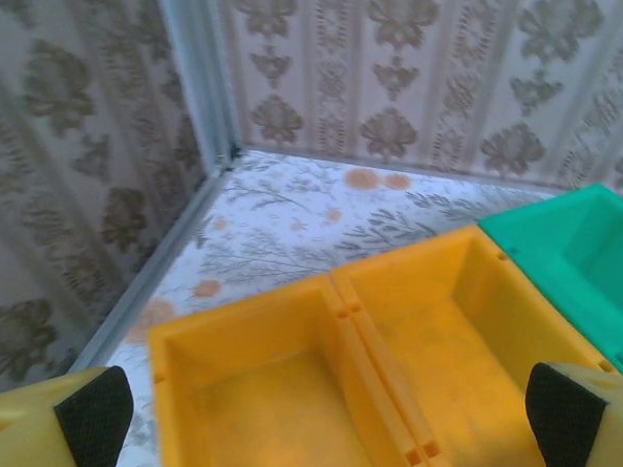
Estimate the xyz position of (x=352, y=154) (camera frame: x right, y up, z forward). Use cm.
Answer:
(5.1, 9.7, 50.6)

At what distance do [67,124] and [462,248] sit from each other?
1.058ft

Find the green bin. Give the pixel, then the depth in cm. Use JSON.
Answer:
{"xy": [578, 255], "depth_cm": 35.8}

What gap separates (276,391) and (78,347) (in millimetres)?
206

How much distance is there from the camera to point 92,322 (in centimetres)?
39.2

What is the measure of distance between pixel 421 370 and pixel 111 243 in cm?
30.7

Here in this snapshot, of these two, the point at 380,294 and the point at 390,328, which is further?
the point at 390,328

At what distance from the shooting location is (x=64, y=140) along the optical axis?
325 millimetres

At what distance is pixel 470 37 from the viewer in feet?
1.264

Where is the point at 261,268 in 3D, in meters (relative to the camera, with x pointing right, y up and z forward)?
(-0.046, -0.032, 0.382)

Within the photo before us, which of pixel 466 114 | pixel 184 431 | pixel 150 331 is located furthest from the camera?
pixel 466 114

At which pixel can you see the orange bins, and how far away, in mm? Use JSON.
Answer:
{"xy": [295, 402], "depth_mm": 293}

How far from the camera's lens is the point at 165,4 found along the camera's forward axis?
15.78 inches

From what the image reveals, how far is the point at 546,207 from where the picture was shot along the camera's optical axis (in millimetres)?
321

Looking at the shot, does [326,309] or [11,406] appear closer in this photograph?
[11,406]

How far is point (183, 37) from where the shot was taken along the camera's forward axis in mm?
423

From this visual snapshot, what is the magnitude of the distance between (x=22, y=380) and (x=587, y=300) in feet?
1.546

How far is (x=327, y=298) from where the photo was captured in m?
0.264

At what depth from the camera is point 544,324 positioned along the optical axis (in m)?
0.252
